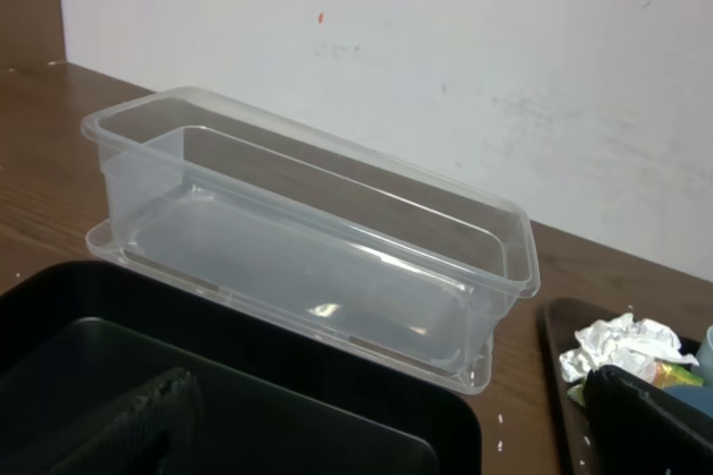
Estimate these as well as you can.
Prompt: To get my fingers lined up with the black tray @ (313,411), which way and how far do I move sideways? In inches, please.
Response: 1.9 left

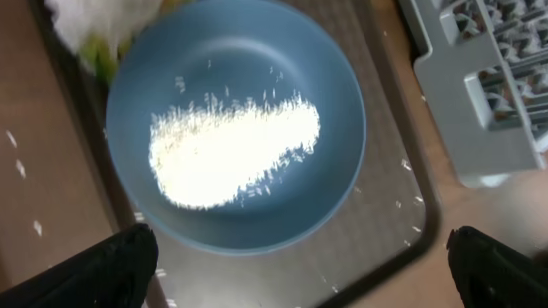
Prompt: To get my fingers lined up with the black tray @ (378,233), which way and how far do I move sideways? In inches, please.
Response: 3.2 right

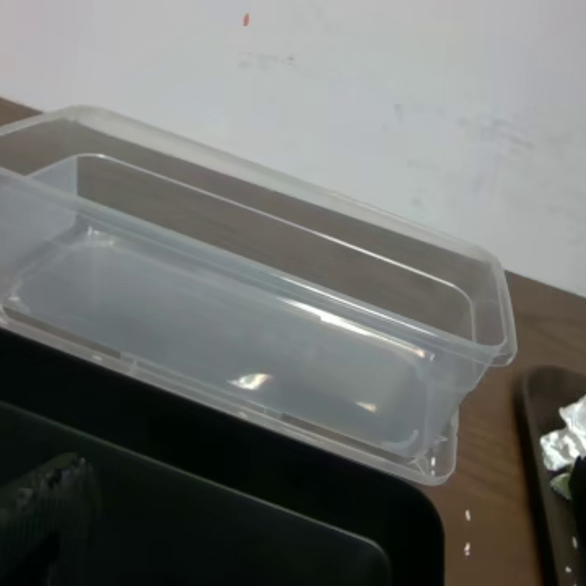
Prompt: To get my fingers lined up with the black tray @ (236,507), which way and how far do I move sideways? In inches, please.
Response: 1.9 left

